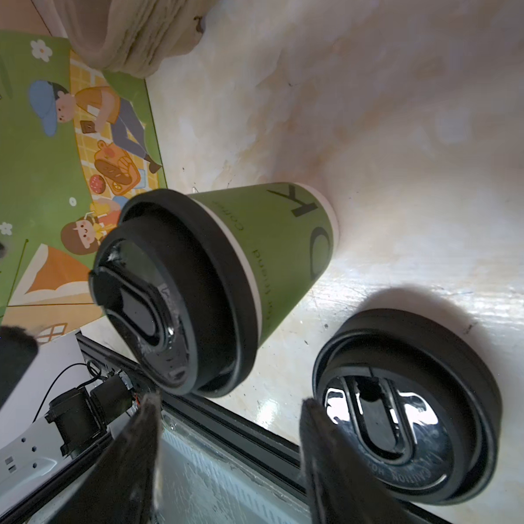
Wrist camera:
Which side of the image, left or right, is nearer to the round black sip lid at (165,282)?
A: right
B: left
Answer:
B
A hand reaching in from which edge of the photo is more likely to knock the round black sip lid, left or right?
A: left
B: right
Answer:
A
